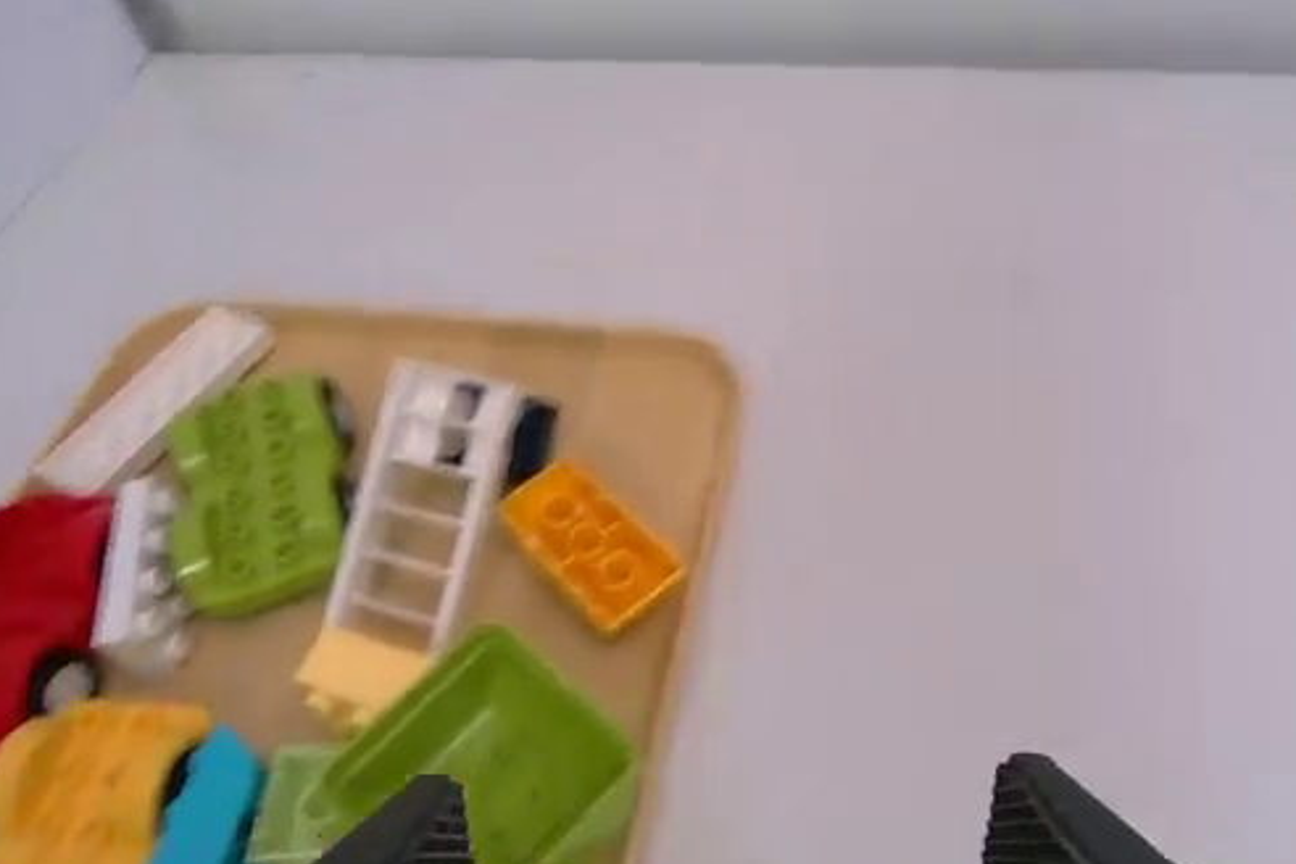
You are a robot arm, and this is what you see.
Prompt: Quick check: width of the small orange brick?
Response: Approx. 3.4 cm.

